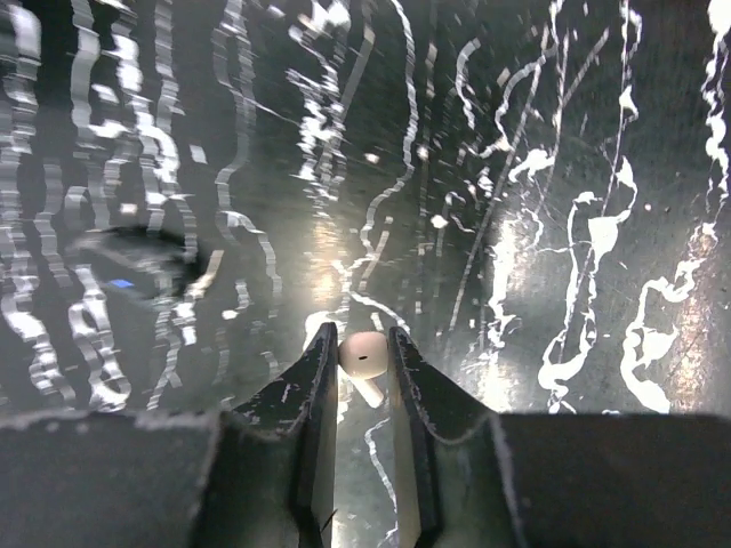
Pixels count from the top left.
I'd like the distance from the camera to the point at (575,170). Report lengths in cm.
21.6 centimeters
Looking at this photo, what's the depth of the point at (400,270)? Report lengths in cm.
24.3 centimeters
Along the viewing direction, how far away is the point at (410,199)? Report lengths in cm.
23.5 centimeters
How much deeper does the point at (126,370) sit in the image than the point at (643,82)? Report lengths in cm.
9.3 centimeters
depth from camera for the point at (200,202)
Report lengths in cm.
26.2 centimeters
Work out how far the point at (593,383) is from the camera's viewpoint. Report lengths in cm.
23.2 centimeters
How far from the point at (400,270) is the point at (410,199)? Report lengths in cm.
3.8 centimeters
